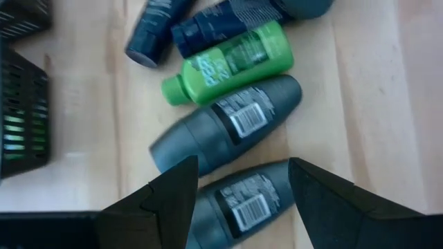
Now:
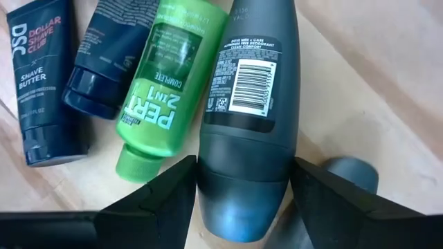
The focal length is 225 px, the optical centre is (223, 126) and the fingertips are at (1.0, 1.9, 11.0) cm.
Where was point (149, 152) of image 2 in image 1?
[188, 90]
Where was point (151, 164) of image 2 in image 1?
[183, 97]
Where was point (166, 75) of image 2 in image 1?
[232, 60]
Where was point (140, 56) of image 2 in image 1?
[229, 38]
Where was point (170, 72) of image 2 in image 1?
[236, 61]
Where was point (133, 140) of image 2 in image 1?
[185, 76]
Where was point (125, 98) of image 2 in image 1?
[202, 51]
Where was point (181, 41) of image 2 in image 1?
[257, 51]
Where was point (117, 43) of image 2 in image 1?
[224, 24]
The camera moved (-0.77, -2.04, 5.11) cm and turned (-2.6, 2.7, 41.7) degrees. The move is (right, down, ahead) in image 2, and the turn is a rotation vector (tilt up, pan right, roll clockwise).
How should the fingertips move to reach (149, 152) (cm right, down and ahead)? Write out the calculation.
Same point in image 1: (188, 90)
Lens distortion: small
Corrected for the turn = (188, 90) rotated by (2.6, -2.7, -41.7) degrees = (159, 117)
Disparity in y = 117 − 152 = -35 px
Pixels from centre = 117 − 126 = -9 px
Depth = (focal length × move down − pixels from centre × move ahead) ÷ disparity = (225 × (-2.04) − (-9) × 5.11) ÷ (-35) = (-459 − (-45.99)) ÷ (-35) = -413.01 ÷ (-35) = 11.8 cm
Right of the camera = (x − centre x) × depth ÷ focal length = (149 − 223) × 11.8 ÷ 225 = -3.9 cm
Down from the camera = (y − centre y) × depth ÷ focal length = (152 − 126) × 11.8 ÷ 225 = 1.4 cm
Offset = (right, down, depth) − fingertips = (-3.9, 1.4, 11.8) − (1.0, 1.9, 11.0) = (-4.9, -0.5, 0.8) cm
If I closed now, would that point be between the fingertips? maybe
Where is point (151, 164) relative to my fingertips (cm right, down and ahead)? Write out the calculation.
Same point in image 1: (183, 97)
Lens distortion: small
Corrected for the turn = (183, 97) rotated by (2.6, -2.7, -41.7) degrees = (160, 125)
Disparity in y = 125 − 164 = -39 px
Pixels from centre = 125 − 126 = -1 px
Depth = (focal length × move down − pixels from centre × move ahead) ÷ disparity = (225 × (-2.04) − (-1) × 5.11) ÷ (-39) = (-459 − (-5.11)) ÷ (-39) = -453.89 ÷ (-39) = 11.6 cm
Right of the camera = (x − centre x) × depth ÷ focal length = (151 − 223) × 11.6 ÷ 225 = -3.7 cm
Down from the camera = (y − centre y) × depth ÷ focal length = (164 − 126) × 11.6 ÷ 225 = 2.0 cm
Offset = (right, down, depth) − fingertips = (-3.7, 2.0, 11.6) − (1.0, 1.9, 11.0) = (-4.7, 0.1, 0.6) cm
If I closed now, would that point be between the fingertips? maybe
